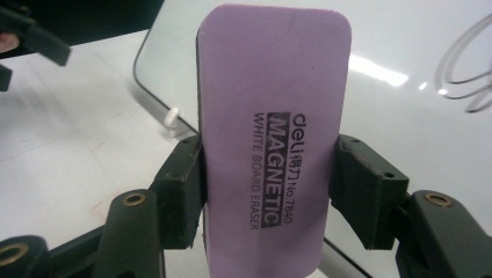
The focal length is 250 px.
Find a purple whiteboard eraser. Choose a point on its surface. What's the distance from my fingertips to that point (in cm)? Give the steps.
Where the fingertips would meet: pixel (265, 153), depth ≈ 11.2 cm
Purple whiteboard eraser: pixel (274, 50), depth ≈ 7.6 cm
Ahead = object depth - fingertip depth = 7.6 - 11.2 = -3.6 cm
Right of the fingertips ≈ 0.0 cm
Down from the fingertips ≈ -3.3 cm
Straight-line distance = sqrt(ahead^2 + right^2 + down^2) = sqrt((-3.6)^2 + 0.0^2 + (-3.3)^2) = 4.9 cm
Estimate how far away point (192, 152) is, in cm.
8.4
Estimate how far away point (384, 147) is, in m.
0.169
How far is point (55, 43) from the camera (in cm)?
26.3
